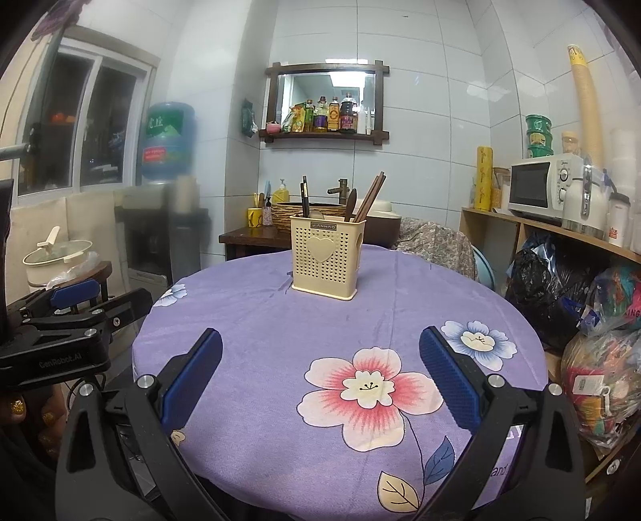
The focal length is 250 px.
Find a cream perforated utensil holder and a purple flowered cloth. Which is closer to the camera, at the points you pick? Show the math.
Cream perforated utensil holder: pixel (325, 248), depth: about 46.5 cm
Purple flowered cloth: pixel (321, 417), depth: about 20.9 cm
Compare the depths: 20.9 < 46.5
Answer: purple flowered cloth
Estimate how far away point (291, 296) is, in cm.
47.8
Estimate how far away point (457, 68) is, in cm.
105.1
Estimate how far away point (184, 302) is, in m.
0.417
